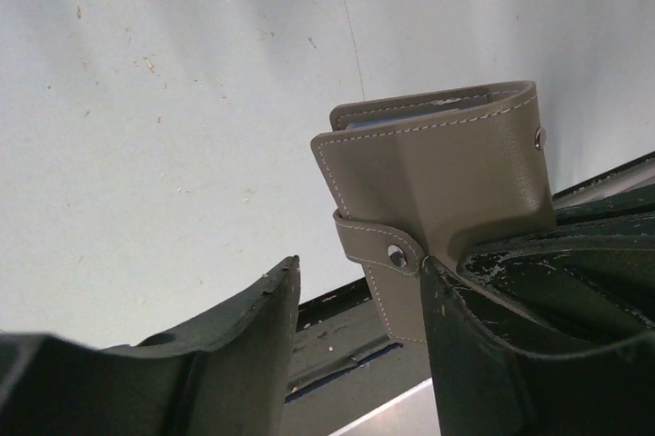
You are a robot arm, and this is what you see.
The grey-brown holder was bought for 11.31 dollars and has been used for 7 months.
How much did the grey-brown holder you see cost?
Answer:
The grey-brown holder cost 11.31 dollars.
How far do the fingertips need to slide left or right to match up with the point at (x=375, y=121) (mm)? Use signs: + is right.
Answer:
+6
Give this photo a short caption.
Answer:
Grey-brown snap wallet by gripper fingers
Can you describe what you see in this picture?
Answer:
A grey-brown, wallet-like holder with a snap strap is by my dark gripper fingers, above a pale surface scattered with small specks.
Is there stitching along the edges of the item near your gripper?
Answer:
Yes, pale stitching.
